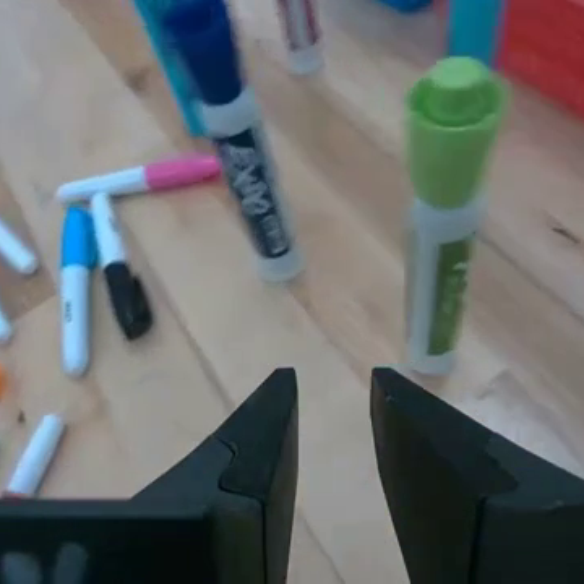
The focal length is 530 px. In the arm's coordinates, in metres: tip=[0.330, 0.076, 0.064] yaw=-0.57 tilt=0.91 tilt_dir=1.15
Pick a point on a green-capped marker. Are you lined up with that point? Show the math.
Green-capped marker: at (455, 98)
Going straight down, the gripper lands at: (358, 469)
Error right in the picture ≈ 0.027 m
Error up in the picture ≈ 0.038 m
Picture right, in the arm's axes = (cos(yaw), sin(yaw)) = (cos(-0.57), sin(-0.57)) = (0.842, -0.540)
Picture up, in the arm's axes = (-sin(yaw), cos(yaw)) = (0.540, 0.842)
Move = error right × picture right + error up × picture up = 0.027 × (0.842, -0.540) + 0.038 × (0.540, 0.842) = (0.043, 0.017) m
New position = tip + move = (0.330, 0.076) + (0.043, 0.017) = (0.373, 0.093) m
Length of the move = √(0.043² + 0.017²) = 0.046 m
Lined up (within 0.02 m)? 0.046 ≥ 0.02, so no
